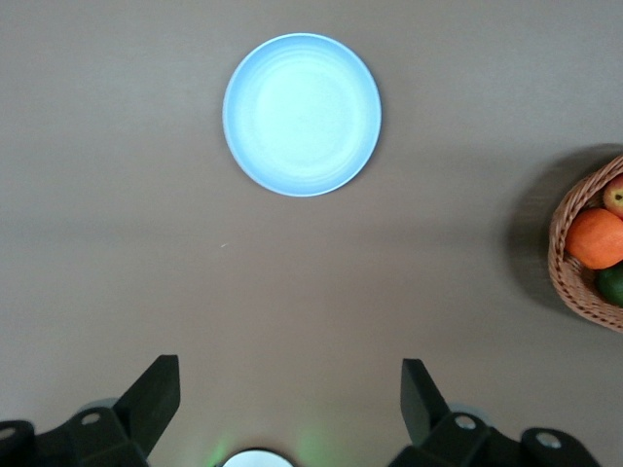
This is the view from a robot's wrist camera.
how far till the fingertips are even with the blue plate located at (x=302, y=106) 34.3 cm
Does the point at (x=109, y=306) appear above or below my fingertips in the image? above
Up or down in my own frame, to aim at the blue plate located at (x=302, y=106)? up
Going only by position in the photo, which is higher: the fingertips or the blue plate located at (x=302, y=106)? the blue plate located at (x=302, y=106)
